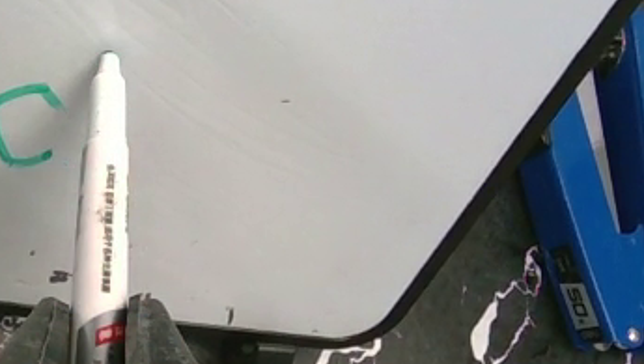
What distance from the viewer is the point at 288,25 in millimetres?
195

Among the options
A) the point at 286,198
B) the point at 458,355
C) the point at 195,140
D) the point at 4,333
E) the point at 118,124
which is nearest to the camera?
the point at 118,124

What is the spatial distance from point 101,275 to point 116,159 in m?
0.03

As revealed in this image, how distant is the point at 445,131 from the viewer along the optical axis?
0.23m

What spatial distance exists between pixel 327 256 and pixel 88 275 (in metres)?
0.12

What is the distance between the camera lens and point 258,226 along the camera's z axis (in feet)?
0.78

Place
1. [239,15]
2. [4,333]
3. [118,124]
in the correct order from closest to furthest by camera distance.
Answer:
[118,124]
[239,15]
[4,333]

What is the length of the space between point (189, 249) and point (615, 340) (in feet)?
0.62

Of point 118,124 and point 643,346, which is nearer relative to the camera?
point 118,124

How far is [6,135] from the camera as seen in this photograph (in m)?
0.19

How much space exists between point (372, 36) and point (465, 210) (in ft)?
0.24

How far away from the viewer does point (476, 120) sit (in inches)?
9.06

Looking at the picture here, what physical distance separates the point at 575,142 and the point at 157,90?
21.5 centimetres

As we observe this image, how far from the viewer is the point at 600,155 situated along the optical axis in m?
0.37

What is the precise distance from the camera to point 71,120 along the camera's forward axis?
0.20 meters

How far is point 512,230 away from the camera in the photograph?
0.37 meters

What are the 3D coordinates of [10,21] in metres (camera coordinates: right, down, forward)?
(-0.070, -0.037, 0.174)

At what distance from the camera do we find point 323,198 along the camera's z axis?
23.7cm

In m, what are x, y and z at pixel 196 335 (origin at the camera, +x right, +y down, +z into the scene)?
(-0.044, 0.054, 0.282)

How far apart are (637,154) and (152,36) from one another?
0.25 m

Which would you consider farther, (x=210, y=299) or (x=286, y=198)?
(x=210, y=299)

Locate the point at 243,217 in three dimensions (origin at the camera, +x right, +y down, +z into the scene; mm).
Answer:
(-23, 10, 233)

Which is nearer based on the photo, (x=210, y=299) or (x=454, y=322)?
(x=210, y=299)
